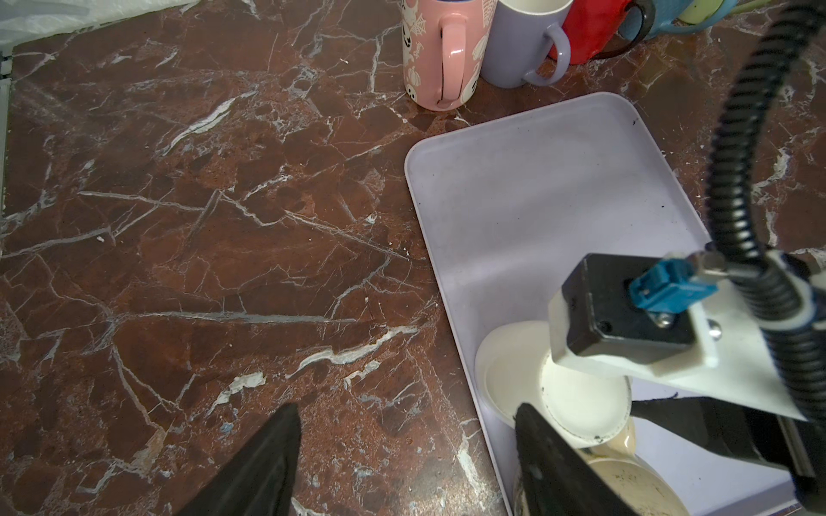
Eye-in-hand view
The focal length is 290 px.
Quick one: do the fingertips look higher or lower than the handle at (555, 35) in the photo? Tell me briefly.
In the photo, the fingertips appear lower than the handle at (555, 35).

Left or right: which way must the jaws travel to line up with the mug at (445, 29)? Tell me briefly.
The mug at (445, 29) is positioned to the gripper's right.

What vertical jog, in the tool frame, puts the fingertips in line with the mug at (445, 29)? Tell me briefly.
Move 13.6 cm up.

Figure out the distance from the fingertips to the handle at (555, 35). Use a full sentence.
The distance from the fingertips to the handle at (555, 35) is 33.6 cm.

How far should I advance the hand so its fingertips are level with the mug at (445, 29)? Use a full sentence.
In the pointing direction, the distance still to close between the jaws and the mug at (445, 29) is 21.9 cm.

